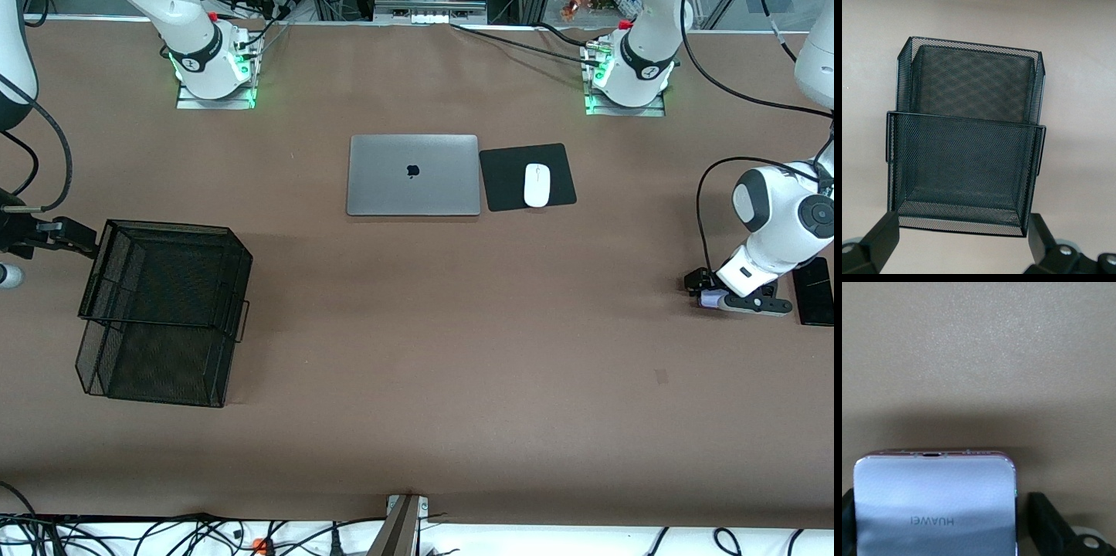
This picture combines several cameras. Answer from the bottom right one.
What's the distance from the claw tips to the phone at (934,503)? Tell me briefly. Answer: Roughly 1.6 inches.
